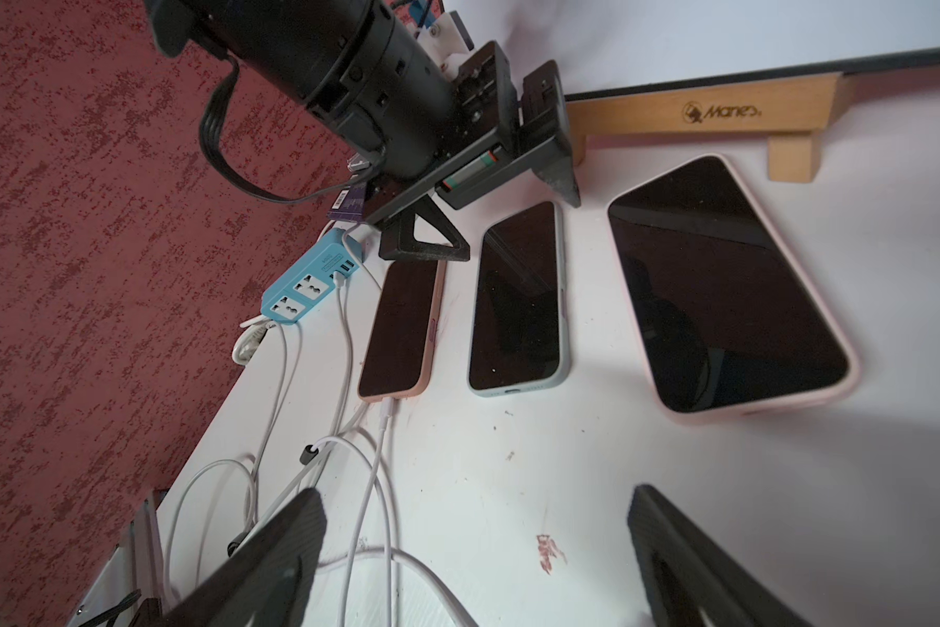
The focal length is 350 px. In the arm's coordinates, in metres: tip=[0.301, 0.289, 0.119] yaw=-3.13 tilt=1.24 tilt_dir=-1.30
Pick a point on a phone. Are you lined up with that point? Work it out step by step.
Phone: at (521, 327)
Spot straight below the gripper: (609, 557)
Gap right in the picture ≈ -0.025 m
Gap up in the picture ≈ 0.122 m
Picture right, in the arm's axes = (cos(yaw), sin(yaw)) = (cos(-3.13), sin(-3.13)) = (-1.000, -0.012)
Picture up, in the arm's axes = (-sin(yaw), cos(yaw)) = (0.012, -1.000)
Move = gap right × picture right + gap up × picture up = -0.025 × (-1.000, -0.012) + 0.122 × (0.012, -1.000) = (0.026, -0.122) m
New position = tip + move = (0.301, 0.289) + (0.026, -0.122) = (0.327, 0.167) m
Distance to move = √(0.026² + (-0.122)²) = 0.125 m
Lined up (within 0.02 m)? 0.125 ≥ 0.02, so no
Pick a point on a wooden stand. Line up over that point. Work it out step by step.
Wooden stand: at (786, 107)
Spot straight below the gripper: (609, 557)
Gap right in the picture ≈ 0.134 m
Gap up in the picture ≈ 0.139 m
Picture right, in the arm's axes = (cos(yaw), sin(yaw)) = (cos(-3.13), sin(-3.13)) = (-1.000, -0.012)
Picture up, in the arm's axes = (-sin(yaw), cos(yaw)) = (0.012, -1.000)
Move = gap right × picture right + gap up × picture up = 0.134 × (-1.000, -0.012) + 0.139 × (0.012, -1.000) = (-0.132, -0.141) m
New position = tip + move = (0.301, 0.289) + (-0.132, -0.141) = (0.169, 0.148) m
Distance to move = √((-0.132)² + (-0.141)²) = 0.193 m
Lined up already (within 0.02 m)? 0.193 ≥ 0.02, so no
